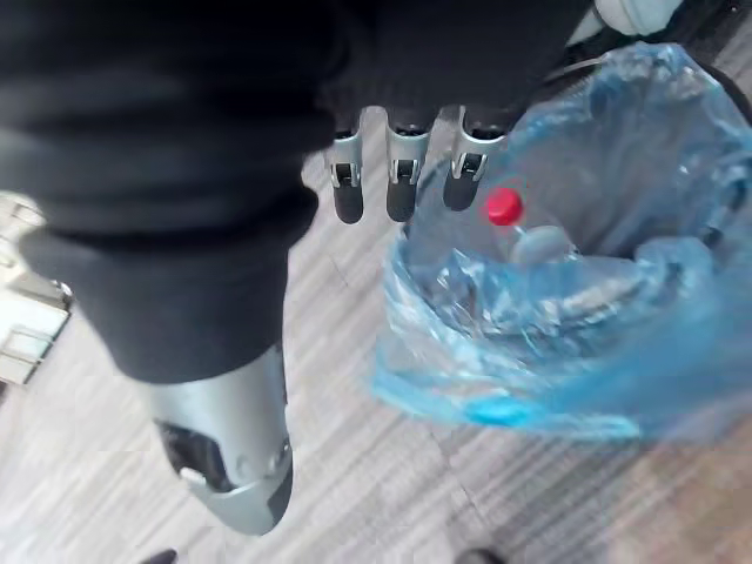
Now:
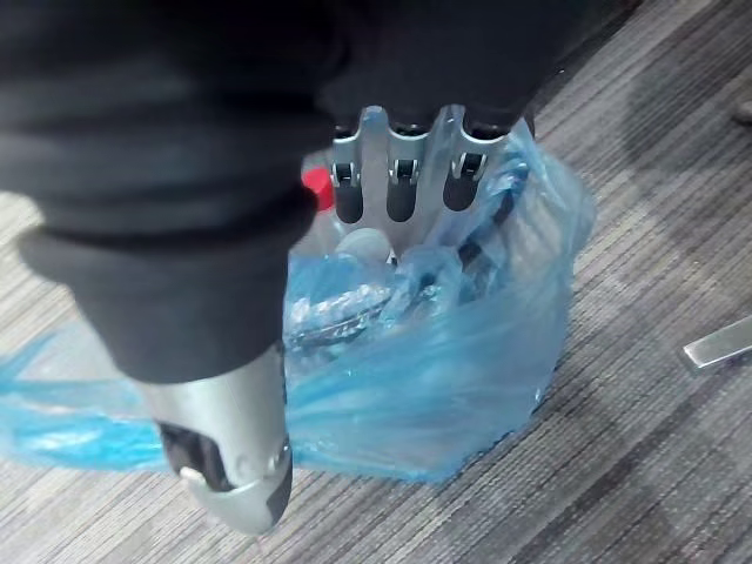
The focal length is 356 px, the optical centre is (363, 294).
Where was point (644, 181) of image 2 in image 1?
out of view
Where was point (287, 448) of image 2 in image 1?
on the gripper
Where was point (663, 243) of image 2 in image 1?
out of view
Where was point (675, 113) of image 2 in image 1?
out of view
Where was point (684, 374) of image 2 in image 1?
out of view
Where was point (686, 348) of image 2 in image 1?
out of view
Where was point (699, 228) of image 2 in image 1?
out of view
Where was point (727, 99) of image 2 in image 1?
out of view
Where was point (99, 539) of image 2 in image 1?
[342, 497]
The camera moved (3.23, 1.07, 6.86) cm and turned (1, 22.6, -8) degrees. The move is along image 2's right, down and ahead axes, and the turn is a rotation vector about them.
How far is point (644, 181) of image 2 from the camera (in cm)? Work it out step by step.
Same point in image 1: out of view, so can't triangulate
Depth: about 41.9 cm
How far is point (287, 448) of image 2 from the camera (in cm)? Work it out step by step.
Same point in image 1: it moves with the camera, so can't triangulate
Depth: about 7.5 cm
